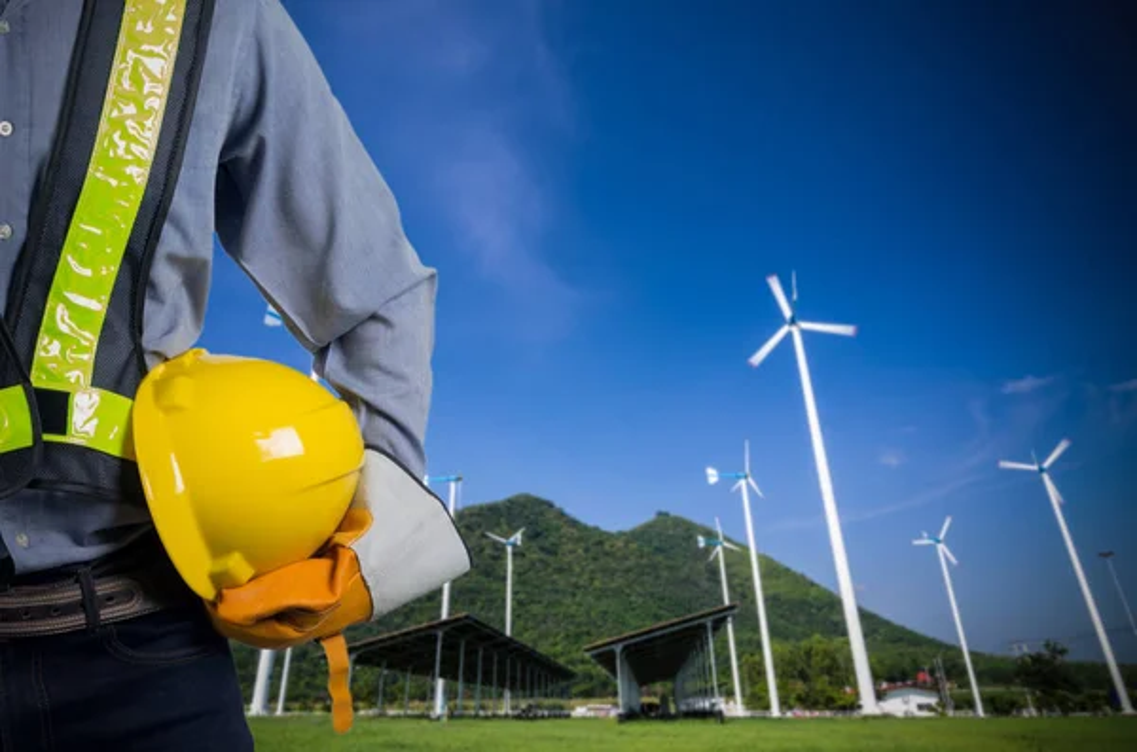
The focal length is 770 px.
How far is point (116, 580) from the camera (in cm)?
77.1
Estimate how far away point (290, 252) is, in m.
0.828
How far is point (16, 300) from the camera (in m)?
0.756
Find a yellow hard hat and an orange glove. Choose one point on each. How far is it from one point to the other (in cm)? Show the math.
Yellow hard hat: at (241, 465), depth ~ 76.8 cm
Orange glove: at (351, 574), depth ~ 76.8 cm
Offset across the image ~ 15.5 cm
Depth offset = 76.8 - 76.8 = 0.0 cm
Distance = sqrt(offset across the image**2 + depth offset**2) = sqrt(15.5**2 + 0.0**2) = 15.5 cm
